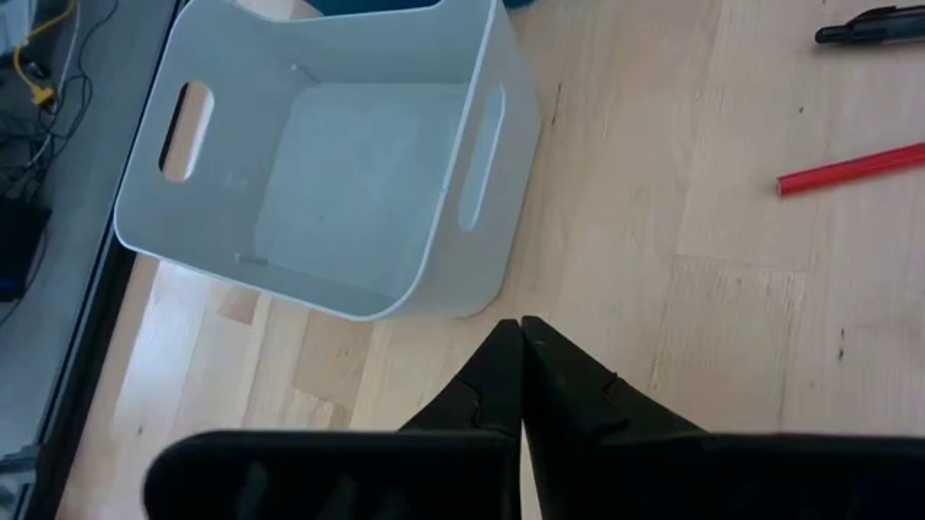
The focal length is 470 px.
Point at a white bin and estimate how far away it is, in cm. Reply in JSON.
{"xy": [318, 188], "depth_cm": 28.9}
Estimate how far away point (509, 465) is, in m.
0.04
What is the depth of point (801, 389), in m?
0.17
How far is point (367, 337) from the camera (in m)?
0.26
